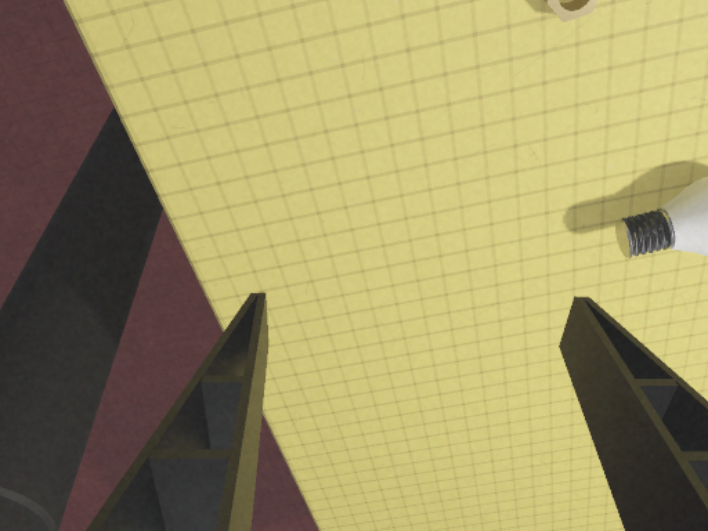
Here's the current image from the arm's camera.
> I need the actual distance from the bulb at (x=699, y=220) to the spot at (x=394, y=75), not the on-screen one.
Around 13 centimeters.
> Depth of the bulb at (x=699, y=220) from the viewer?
Around 24 centimeters.
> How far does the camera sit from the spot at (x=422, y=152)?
Around 25 centimeters.
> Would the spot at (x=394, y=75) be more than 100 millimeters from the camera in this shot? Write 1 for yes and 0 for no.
1
